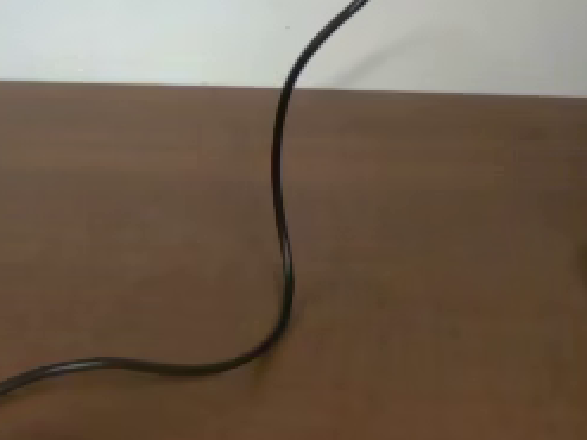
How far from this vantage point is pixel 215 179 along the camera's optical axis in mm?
503

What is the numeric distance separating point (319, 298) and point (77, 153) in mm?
235

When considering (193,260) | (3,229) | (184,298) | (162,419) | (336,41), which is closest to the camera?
(162,419)

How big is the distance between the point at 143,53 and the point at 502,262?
0.351 metres

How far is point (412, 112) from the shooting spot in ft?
1.902

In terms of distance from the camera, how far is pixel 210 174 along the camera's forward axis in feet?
1.671

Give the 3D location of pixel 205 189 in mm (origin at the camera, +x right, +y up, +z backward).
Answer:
(-56, 20, -494)

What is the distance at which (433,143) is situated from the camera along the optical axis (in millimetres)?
537

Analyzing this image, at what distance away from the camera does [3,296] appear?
40.7 cm

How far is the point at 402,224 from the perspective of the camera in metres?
0.453

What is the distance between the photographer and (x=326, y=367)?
0.355 m

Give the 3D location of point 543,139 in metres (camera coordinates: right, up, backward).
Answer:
(0.176, 0.057, -0.540)

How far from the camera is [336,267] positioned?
421 mm

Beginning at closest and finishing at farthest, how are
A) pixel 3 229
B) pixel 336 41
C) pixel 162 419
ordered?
pixel 162 419, pixel 3 229, pixel 336 41

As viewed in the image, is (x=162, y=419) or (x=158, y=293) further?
(x=158, y=293)

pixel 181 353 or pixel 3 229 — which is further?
pixel 3 229

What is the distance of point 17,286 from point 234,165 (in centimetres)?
16.6

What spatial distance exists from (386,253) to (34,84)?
0.370 metres

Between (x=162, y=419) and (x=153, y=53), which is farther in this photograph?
(x=153, y=53)

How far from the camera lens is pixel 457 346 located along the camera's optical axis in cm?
36.5

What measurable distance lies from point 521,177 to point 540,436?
0.711ft

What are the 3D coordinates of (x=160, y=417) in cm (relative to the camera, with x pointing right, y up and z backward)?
(-5.6, -8.3, -33.3)

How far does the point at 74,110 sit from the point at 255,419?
1.157ft
